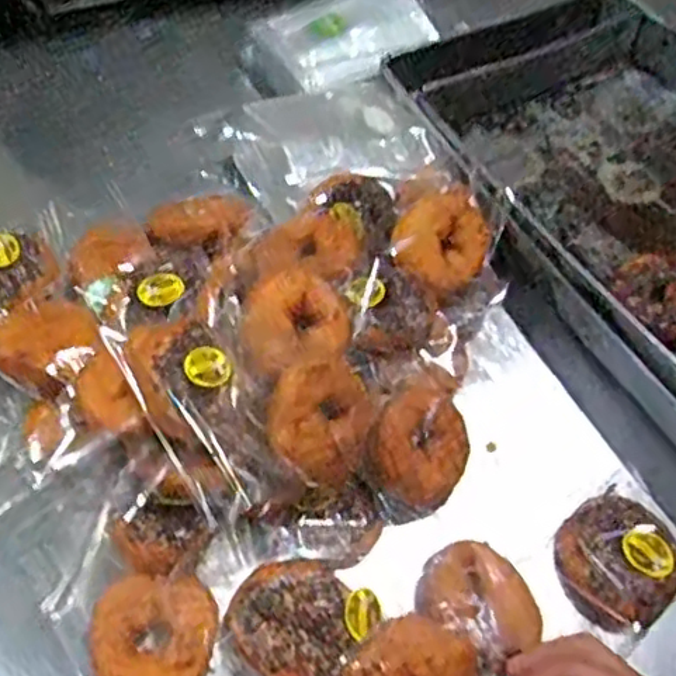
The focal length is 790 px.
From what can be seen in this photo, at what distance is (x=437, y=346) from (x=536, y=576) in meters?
0.208

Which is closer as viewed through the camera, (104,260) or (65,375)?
(65,375)

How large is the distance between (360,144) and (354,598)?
18.13 inches

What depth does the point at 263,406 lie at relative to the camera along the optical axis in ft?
1.908

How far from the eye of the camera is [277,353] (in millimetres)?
637

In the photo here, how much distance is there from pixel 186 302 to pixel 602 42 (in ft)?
2.184

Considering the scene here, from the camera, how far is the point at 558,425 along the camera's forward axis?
0.751 meters

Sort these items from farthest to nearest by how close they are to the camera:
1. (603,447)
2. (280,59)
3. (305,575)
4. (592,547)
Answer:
(280,59) → (603,447) → (592,547) → (305,575)

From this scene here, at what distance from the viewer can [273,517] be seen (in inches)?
23.57

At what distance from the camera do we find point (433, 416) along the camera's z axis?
26.13 inches

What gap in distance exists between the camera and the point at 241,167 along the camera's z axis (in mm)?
848

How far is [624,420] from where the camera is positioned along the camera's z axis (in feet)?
2.473

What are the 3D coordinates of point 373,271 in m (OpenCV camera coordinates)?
(0.030, -0.059, 0.697)

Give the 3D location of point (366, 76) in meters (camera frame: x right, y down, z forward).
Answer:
(0.031, -0.300, 0.897)

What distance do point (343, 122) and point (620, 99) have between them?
38.9cm

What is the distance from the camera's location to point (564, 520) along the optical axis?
694 mm

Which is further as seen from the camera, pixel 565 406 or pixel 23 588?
pixel 565 406

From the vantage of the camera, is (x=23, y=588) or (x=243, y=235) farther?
(x=243, y=235)

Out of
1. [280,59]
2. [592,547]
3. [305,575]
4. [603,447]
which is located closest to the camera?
[305,575]

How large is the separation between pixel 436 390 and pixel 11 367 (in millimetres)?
363

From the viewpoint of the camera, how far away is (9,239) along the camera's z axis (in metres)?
0.744

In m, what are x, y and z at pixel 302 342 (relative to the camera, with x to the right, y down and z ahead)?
(-0.029, 0.003, 0.636)

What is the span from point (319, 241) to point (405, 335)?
0.118 m
